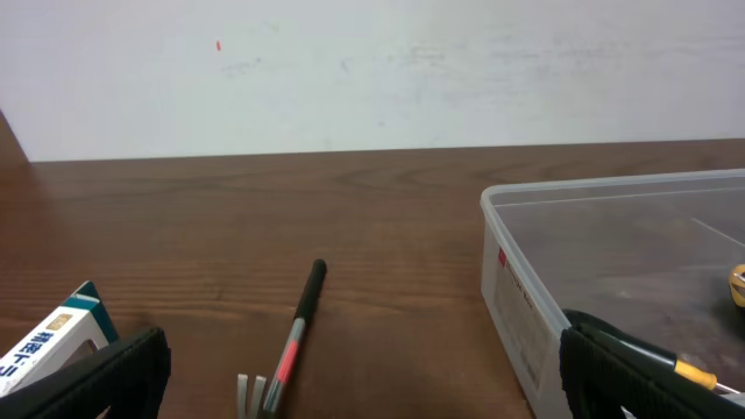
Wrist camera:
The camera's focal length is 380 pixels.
left or right of the jaws: the container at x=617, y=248
Answer in a sentence.
=> Pretty sure it's right.
In gripper-forward terms, how far away is the container from the tips? Round it. Tell me briefly.
=> Still 0.22 m.
